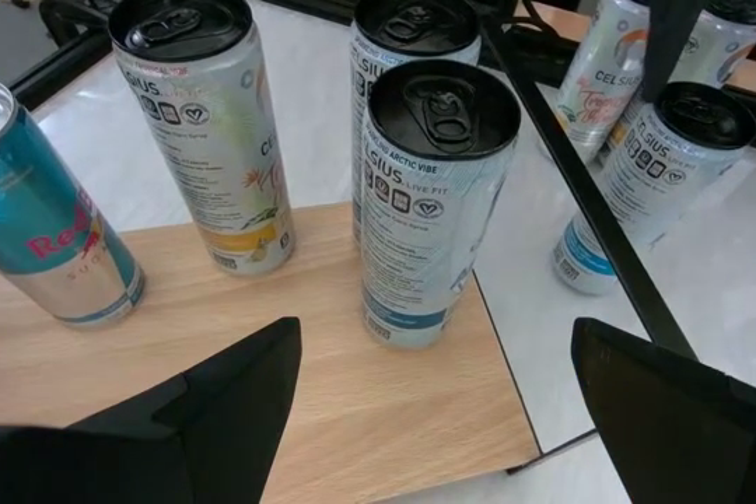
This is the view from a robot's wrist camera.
**Question:** Looking through the camera, which side of the black-topped silver can at (445, 114) does the blue Red Bull can at (18, 212) sit on, right or left?
**Answer:** Left.

**Question:** Working left-to-right across the frame, which of the black-topped silver can at (445, 114) and the blue Red Bull can at (18, 212) gets handled last, the black-topped silver can at (445, 114) or the blue Red Bull can at (18, 212)?
**Answer:** The black-topped silver can.

